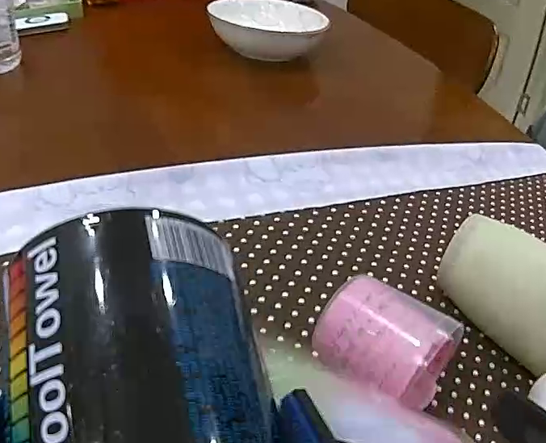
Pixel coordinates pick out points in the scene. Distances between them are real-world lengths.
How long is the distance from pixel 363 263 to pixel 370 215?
6.1cm

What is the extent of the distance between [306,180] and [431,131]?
215mm

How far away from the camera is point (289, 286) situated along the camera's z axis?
33.8cm

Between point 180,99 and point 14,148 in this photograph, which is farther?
point 180,99

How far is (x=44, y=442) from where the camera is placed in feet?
0.260

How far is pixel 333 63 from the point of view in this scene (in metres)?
0.680

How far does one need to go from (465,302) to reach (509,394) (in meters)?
0.163

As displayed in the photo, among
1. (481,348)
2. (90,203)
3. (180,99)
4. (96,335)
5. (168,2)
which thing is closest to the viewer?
(96,335)

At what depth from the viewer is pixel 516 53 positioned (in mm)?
2062

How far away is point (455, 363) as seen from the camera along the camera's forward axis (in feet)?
1.015

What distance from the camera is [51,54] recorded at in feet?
2.010

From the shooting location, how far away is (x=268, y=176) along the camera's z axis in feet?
1.423

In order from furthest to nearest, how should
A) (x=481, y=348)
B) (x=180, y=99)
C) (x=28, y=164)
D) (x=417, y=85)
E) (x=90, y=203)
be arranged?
(x=417, y=85) > (x=180, y=99) > (x=28, y=164) > (x=90, y=203) > (x=481, y=348)

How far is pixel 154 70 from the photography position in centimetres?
59.0

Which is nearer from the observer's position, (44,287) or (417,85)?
(44,287)

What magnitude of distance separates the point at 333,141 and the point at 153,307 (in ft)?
1.387

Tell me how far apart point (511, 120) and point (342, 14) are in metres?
1.680

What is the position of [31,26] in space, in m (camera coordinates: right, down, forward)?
(-0.360, -0.323, 0.681)

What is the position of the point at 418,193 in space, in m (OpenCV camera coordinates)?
(0.138, -0.028, 0.453)

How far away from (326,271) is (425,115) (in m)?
0.330

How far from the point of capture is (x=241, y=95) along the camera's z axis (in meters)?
0.555

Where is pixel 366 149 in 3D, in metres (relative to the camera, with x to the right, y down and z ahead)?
(0.096, -0.072, 0.495)

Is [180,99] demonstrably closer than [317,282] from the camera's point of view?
No
